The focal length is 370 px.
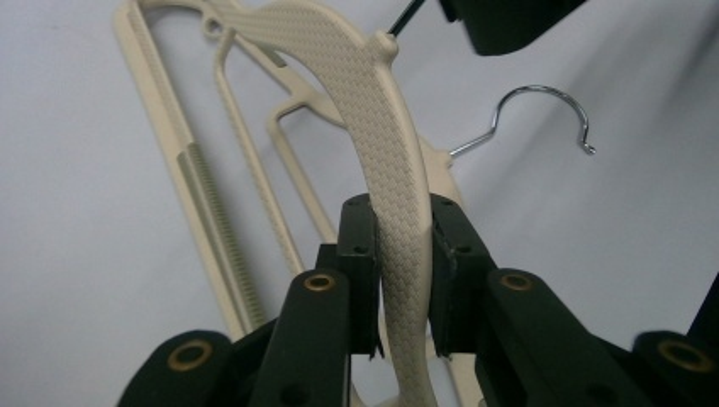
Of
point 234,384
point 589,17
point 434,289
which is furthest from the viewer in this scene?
point 589,17

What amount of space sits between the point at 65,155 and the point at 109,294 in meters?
0.095

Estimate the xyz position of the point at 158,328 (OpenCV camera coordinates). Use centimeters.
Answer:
(-9.5, 5.8, 17.2)

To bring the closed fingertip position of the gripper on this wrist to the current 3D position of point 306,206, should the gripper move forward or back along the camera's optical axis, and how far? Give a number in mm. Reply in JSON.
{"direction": "forward", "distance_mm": 75}

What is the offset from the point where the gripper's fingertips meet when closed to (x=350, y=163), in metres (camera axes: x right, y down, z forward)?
(-0.015, -0.029, 0.083)

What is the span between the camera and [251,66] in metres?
0.227

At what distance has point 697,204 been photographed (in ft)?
0.564

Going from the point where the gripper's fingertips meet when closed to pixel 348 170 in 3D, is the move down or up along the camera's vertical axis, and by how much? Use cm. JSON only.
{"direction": "up", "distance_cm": 2.5}

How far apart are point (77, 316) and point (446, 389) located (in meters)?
0.177

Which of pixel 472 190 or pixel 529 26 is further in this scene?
pixel 472 190

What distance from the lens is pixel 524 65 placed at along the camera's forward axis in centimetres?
21.0

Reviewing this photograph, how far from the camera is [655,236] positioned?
16.8cm

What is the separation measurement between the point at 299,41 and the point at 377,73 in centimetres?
2.5

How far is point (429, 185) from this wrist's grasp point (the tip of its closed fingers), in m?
0.076

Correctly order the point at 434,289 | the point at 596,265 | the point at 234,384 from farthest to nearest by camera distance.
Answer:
the point at 596,265, the point at 434,289, the point at 234,384

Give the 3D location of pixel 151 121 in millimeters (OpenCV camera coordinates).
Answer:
(-123, -49, 216)

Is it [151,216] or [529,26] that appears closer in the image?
[529,26]

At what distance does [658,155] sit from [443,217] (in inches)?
6.38

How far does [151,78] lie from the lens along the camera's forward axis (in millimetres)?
226

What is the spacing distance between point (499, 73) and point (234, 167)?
158mm

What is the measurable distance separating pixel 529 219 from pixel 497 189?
21mm

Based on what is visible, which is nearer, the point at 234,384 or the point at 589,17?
the point at 234,384

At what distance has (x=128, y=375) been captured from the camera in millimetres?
165

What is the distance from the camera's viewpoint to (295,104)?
212mm

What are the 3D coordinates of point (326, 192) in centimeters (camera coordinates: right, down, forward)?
(-1.7, -0.6, 19.1)

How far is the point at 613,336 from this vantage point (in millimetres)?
155

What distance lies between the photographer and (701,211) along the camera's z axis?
17.1cm
